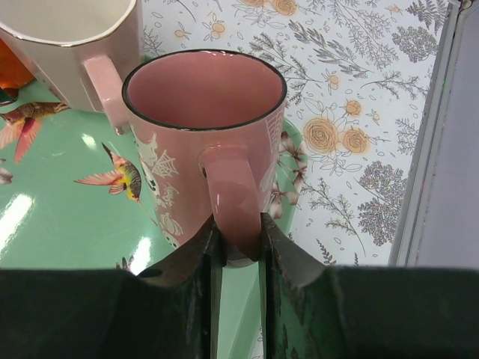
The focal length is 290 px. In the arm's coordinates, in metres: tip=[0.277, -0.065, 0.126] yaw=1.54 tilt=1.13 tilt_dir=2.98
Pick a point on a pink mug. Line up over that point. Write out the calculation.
Pink mug: pixel (168, 168)
Where the gripper would land: (239, 220)
Gap right in the image: about -0.036 m
Gap up in the image: about 0.025 m
Image right, in the arm's axes = (cos(yaw), sin(yaw)) = (cos(1.54), sin(1.54)) = (0.031, 1.000)
Image up, in the arm's axes = (-sin(yaw), cos(yaw)) = (-1.000, 0.031)
Move = gap right * image right + gap up * image up = -0.036 * (0.031, 1.000) + 0.025 * (-1.000, 0.031) = (-0.026, -0.035) m
Target = tip + move = (0.277, -0.065) + (-0.026, -0.035) = (0.251, -0.100) m
Length of the move = sqrt((-0.026)^2 + (-0.035)^2) = 0.044 m
Lined up before the move (within 0.02 m)? 0.044 >= 0.02, so no
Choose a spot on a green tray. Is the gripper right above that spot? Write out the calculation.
Green tray: pixel (67, 224)
Where the gripper would land: (239, 220)
Gap right in the image: about -0.113 m
Gap up in the image: about 0.007 m
Image right, in the arm's axes = (cos(yaw), sin(yaw)) = (cos(1.54), sin(1.54)) = (0.031, 1.000)
Image up, in the arm's axes = (-sin(yaw), cos(yaw)) = (-1.000, 0.031)
Move = gap right * image right + gap up * image up = -0.113 * (0.031, 1.000) + 0.007 * (-1.000, 0.031) = (-0.011, -0.113) m
Target = tip + move = (0.277, -0.065) + (-0.011, -0.113) = (0.266, -0.178) m
Length of the move = sqrt((-0.011)^2 + (-0.113)^2) = 0.114 m
Lined up (within 0.02 m)? 0.114 >= 0.02, so no
